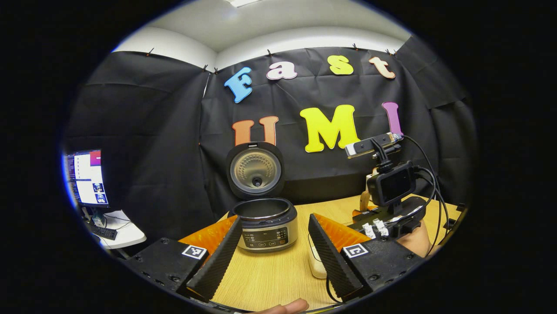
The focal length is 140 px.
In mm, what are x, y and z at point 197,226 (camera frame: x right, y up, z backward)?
(-553, -530, -724)

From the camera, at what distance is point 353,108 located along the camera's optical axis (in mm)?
656

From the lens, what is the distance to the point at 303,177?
75.4 cm

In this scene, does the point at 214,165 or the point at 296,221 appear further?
the point at 214,165

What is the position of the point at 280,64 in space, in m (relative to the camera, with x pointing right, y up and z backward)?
(0.016, 0.776, -0.783)

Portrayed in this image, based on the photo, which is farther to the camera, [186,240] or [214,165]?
[214,165]

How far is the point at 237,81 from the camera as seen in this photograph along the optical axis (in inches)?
34.68

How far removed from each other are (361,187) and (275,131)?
2.141 ft

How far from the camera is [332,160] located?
717 millimetres

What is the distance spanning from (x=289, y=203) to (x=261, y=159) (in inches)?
7.84

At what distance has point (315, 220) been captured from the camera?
124 millimetres

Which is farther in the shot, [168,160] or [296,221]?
[168,160]

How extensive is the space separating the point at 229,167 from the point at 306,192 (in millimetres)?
477

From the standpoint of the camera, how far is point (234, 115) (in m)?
0.881

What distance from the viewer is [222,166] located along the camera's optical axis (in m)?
0.848

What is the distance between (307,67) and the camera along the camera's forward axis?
0.731 meters

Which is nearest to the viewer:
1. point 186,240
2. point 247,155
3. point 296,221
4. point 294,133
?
point 186,240

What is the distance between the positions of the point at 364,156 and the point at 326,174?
249mm

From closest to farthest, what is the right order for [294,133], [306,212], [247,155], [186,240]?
[186,240] < [247,155] < [306,212] < [294,133]

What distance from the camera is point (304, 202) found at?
77.4 centimetres

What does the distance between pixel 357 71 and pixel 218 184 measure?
129.7 cm

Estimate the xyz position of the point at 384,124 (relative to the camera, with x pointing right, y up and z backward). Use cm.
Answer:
(61.1, 22.4, -59.6)

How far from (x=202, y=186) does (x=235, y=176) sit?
1.727ft
